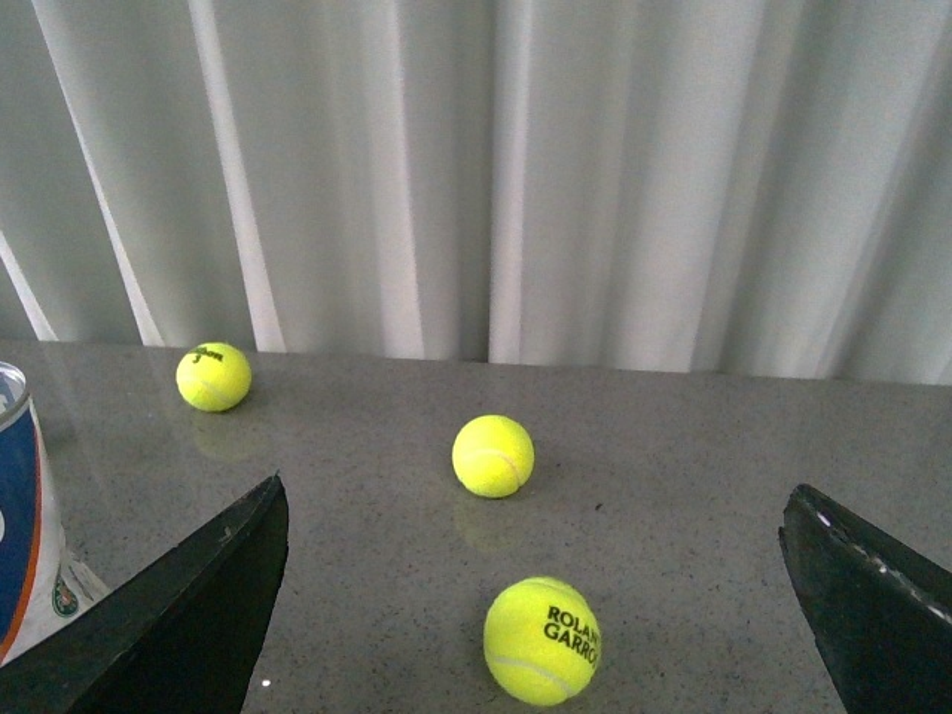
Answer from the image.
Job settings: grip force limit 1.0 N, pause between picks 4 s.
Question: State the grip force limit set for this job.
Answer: 1.0 N

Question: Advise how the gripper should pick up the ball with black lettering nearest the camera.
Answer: Close the jaws gently around opposite sides of the ball so it does not roll away.

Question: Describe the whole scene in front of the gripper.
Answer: Three yellow tennis balls sit spread out on a dark grey surface, with a pale curtain hanging behind them. Part of a blue and white cylindrical container with an orange stripe shows at the left edge. Two black gripper fingers reach in from the lower corners.

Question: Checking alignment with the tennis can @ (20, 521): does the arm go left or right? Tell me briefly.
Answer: I'm going with left.

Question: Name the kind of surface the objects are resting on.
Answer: A dark grey, slightly glossy speckled surface

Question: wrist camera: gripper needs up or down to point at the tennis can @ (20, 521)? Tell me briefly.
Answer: Down, as the camera sees it.

